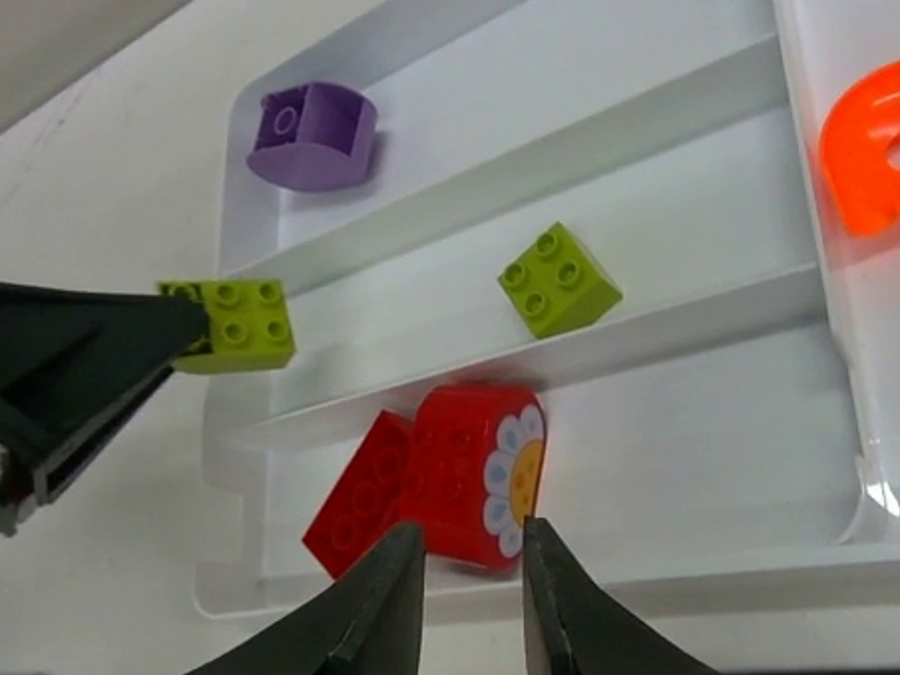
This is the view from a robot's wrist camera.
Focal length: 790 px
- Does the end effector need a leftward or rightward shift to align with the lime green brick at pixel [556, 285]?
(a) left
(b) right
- b
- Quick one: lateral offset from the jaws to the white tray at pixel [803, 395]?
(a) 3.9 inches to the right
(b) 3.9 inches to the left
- a
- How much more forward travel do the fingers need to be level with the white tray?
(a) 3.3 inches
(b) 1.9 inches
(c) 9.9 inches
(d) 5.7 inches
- a
